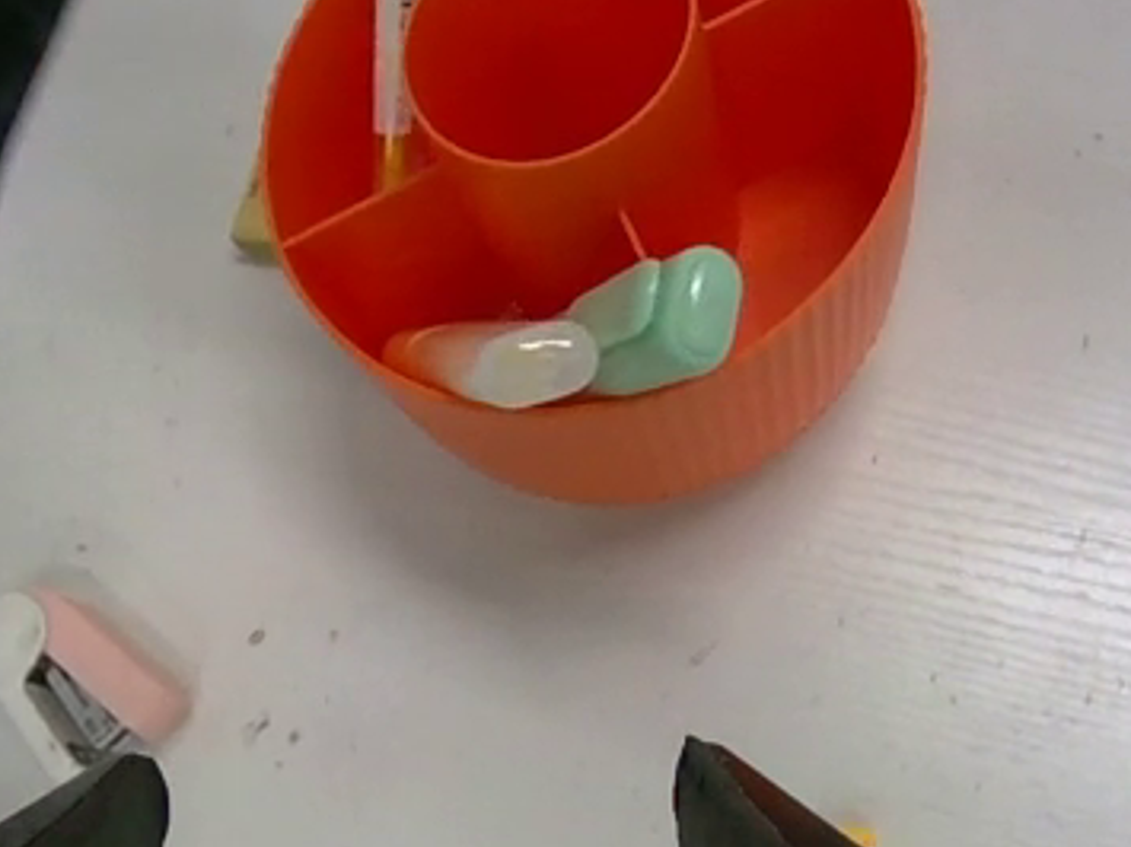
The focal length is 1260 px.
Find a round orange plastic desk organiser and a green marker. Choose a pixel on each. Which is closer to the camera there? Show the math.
Round orange plastic desk organiser: pixel (756, 14), depth: about 27.5 cm
Green marker: pixel (664, 316), depth: about 23.4 cm
Comparison: 23.4 < 27.5
Answer: green marker
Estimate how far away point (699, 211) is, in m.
0.281
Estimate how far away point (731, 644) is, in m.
0.336
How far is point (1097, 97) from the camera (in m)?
0.339
